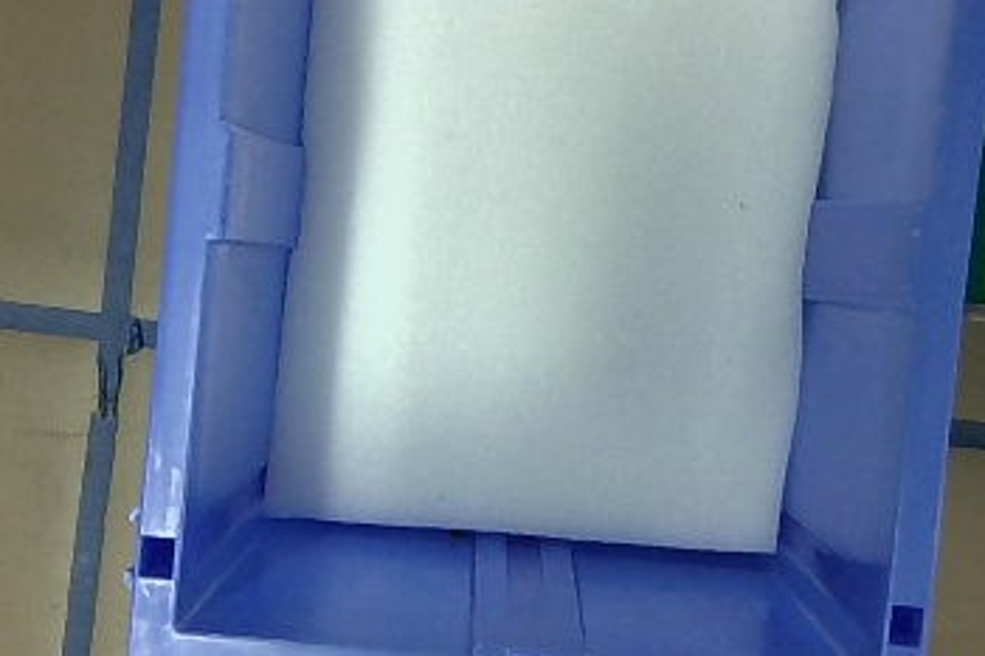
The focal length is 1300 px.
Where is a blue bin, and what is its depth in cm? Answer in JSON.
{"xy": [803, 640], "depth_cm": 36.4}
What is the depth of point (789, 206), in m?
0.422
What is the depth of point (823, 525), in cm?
38.3
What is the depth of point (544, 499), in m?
0.422
